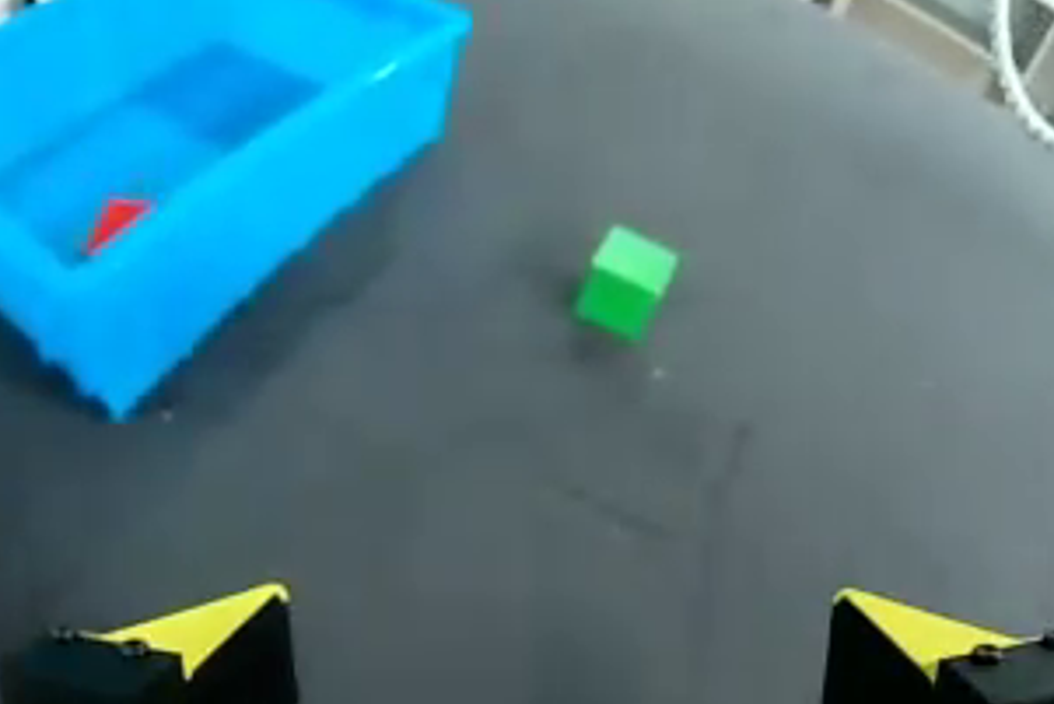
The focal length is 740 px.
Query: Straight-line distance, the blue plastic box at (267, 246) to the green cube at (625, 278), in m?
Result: 0.139
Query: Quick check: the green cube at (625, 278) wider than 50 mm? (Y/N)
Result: N.
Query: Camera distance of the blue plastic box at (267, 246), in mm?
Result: 265
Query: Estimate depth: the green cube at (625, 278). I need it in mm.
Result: 290
